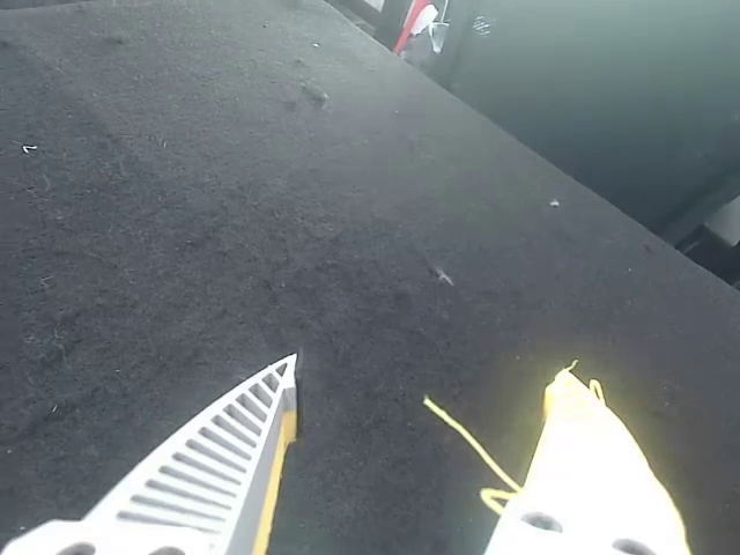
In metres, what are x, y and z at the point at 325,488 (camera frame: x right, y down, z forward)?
(-0.012, 0.084, 0.204)

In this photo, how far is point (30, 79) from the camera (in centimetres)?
30.8

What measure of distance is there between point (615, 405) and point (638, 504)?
22.0 centimetres

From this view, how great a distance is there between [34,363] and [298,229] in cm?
14.1

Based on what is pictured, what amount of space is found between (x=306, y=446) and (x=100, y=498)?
7.5 centimetres

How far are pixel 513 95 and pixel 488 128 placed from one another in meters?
0.292

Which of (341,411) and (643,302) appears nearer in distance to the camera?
(341,411)

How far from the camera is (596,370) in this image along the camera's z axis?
28.8 cm

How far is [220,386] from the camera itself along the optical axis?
0.218 meters

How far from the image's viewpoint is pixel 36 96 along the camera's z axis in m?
0.300

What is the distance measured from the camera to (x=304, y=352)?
24.1 centimetres

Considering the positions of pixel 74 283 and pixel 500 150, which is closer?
pixel 74 283

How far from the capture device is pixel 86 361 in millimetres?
209

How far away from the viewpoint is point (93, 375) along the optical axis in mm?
207

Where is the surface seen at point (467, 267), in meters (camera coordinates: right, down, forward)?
(0.066, -0.002, 0.312)

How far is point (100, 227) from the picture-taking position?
25.4 centimetres

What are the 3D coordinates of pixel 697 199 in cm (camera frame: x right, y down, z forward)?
(40.7, -8.5, 62.7)

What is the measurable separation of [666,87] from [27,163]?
0.621 m

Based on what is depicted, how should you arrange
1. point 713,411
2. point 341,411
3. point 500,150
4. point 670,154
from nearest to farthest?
point 341,411 → point 713,411 → point 500,150 → point 670,154

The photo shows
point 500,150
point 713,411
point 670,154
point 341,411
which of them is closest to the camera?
point 341,411

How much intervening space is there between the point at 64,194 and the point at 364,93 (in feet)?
0.770

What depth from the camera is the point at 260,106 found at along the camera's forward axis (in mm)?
357
